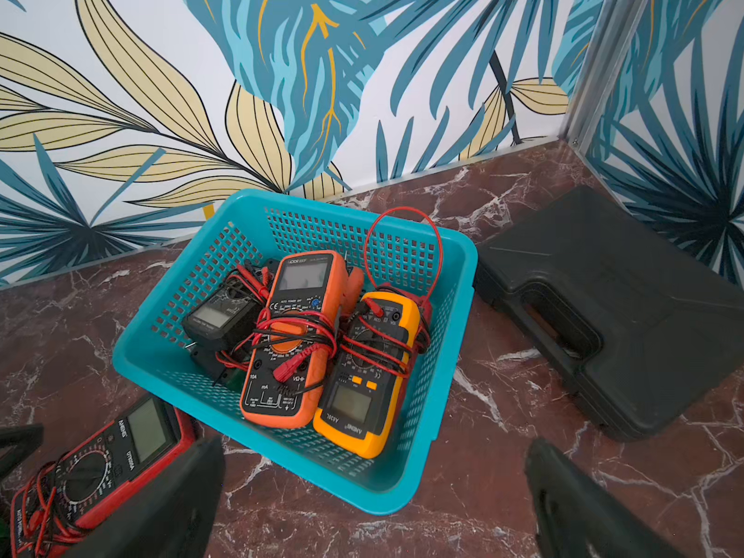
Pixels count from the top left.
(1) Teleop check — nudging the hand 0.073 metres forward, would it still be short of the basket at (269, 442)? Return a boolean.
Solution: True
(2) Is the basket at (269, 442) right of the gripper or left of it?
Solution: In this image, the basket at (269, 442) sits on the gripper's left.
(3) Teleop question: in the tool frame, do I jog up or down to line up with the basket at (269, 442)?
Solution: In the gripper's frame, the vertical direction toward the basket at (269, 442) is down.
